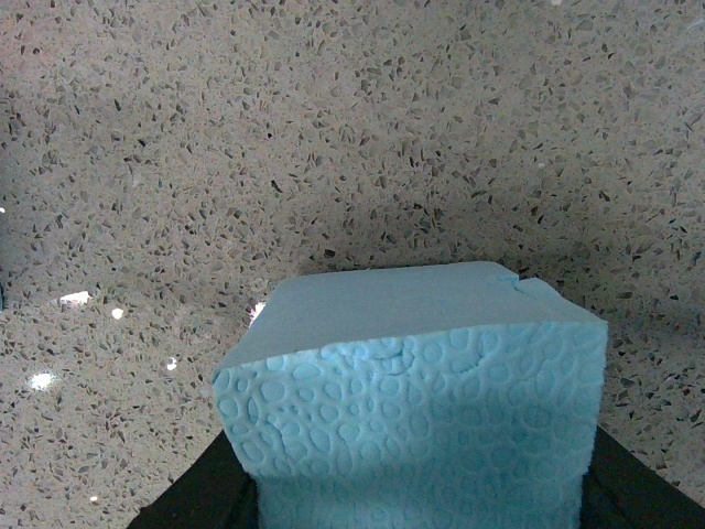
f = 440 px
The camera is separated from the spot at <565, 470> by 6.6 cm.
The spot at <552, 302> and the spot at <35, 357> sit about 15.8 cm from each other.
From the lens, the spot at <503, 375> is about 6.3 cm away.
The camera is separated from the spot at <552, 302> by 7.2 cm.
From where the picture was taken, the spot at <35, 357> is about 14.4 cm away.
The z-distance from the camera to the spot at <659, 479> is 6.4 cm.
